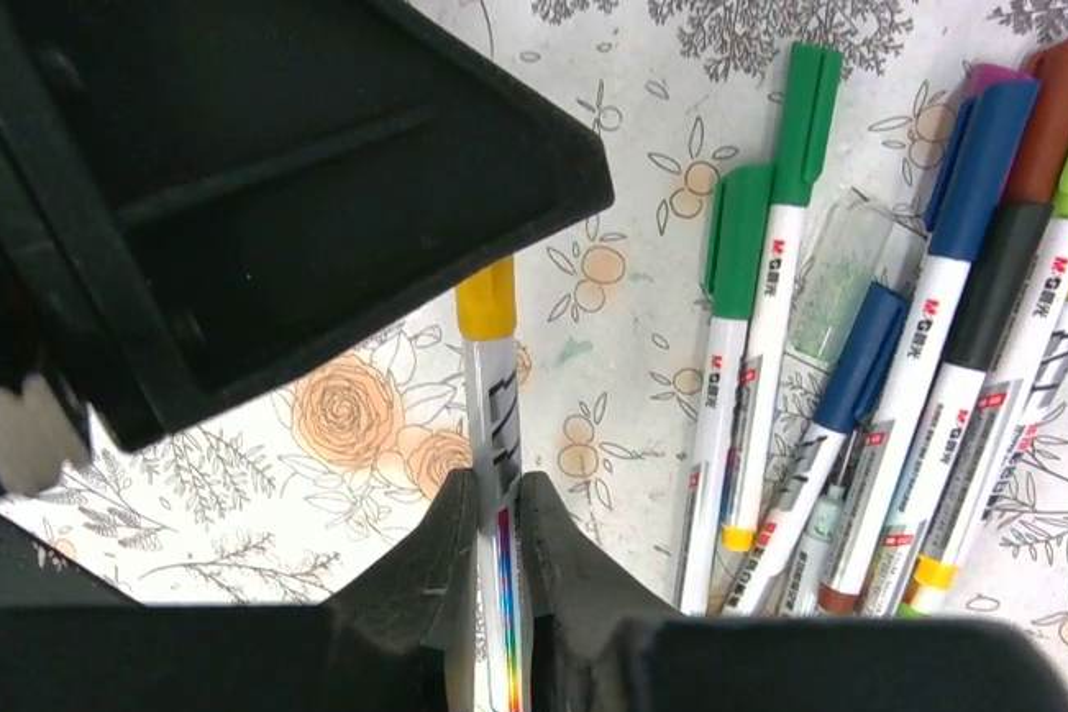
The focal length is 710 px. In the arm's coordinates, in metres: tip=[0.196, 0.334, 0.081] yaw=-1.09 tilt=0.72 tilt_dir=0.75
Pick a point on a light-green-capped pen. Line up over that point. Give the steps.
Light-green-capped pen: pixel (1052, 296)
Going straight down, the gripper lands at: (561, 415)
Offset right in the image: about 0.125 m
Offset up in the image: about 0.039 m
Image right, in the arm's axes = (cos(yaw), sin(yaw)) = (cos(-1.09), sin(-1.09)) = (0.462, -0.887)
Image up, in the arm's axes = (-sin(yaw), cos(yaw)) = (0.887, 0.462)
Move = offset right * image right + offset up * image up = 0.125 * (0.462, -0.887) + 0.039 * (0.887, 0.462) = (0.092, -0.093) m
Goal = tip + move = (0.196, 0.334) + (0.092, -0.093) = (0.288, 0.241) m
Length of the move = sqrt(0.092^2 + (-0.093)^2) = 0.131 m
Lined up already (within 0.02 m)? 0.131 >= 0.02, so no
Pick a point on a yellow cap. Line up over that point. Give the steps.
Yellow cap: pixel (486, 301)
Going straight down, the gripper lands at: (561, 415)
Offset right in the image: about 0.002 m
Offset up in the image: about 0.040 m
Image right, in the arm's axes = (cos(yaw), sin(yaw)) = (cos(-1.09), sin(-1.09)) = (0.462, -0.887)
Image up, in the arm's axes = (-sin(yaw), cos(yaw)) = (0.887, 0.462)
Move = offset right * image right + offset up * image up = 0.002 * (0.462, -0.887) + 0.040 * (0.887, 0.462) = (0.036, 0.017) m
Goal = tip + move = (0.196, 0.334) + (0.036, 0.017) = (0.232, 0.351) m
Length of the move = sqrt(0.036^2 + 0.017^2) = 0.040 m
Lined up already (within 0.02 m)? 0.040 >= 0.02, so no
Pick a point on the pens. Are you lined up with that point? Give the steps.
Pens: pixel (853, 378)
Going straight down, the gripper lands at: (561, 415)
Offset right in the image: about 0.082 m
Offset up in the image: about 0.016 m
Image right, in the arm's axes = (cos(yaw), sin(yaw)) = (cos(-1.09), sin(-1.09)) = (0.462, -0.887)
Image up, in the arm's axes = (-sin(yaw), cos(yaw)) = (0.887, 0.462)
Move = offset right * image right + offset up * image up = 0.082 * (0.462, -0.887) + 0.016 * (0.887, 0.462) = (0.052, -0.065) m
Goal = tip + move = (0.196, 0.334) + (0.052, -0.065) = (0.248, 0.269) m
Length of the move = sqrt(0.052^2 + (-0.065)^2) = 0.083 m
Lined up (within 0.02 m)? 0.083 >= 0.02, so no
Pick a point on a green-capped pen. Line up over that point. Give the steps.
Green-capped pen: pixel (783, 263)
Going straight down, the gripper lands at: (561, 415)
Offset right in the image: about 0.062 m
Offset up in the image: about 0.047 m
Image right, in the arm's axes = (cos(yaw), sin(yaw)) = (cos(-1.09), sin(-1.09)) = (0.462, -0.887)
Image up, in the arm's axes = (-sin(yaw), cos(yaw)) = (0.887, 0.462)
Move = offset right * image right + offset up * image up = 0.062 * (0.462, -0.887) + 0.047 * (0.887, 0.462) = (0.070, -0.033) m
Goal = tip + move = (0.196, 0.334) + (0.070, -0.033) = (0.266, 0.301) m
Length of the move = sqrt(0.070^2 + (-0.033)^2) = 0.077 m
Lined up already (within 0.02 m)? 0.077 >= 0.02, so no
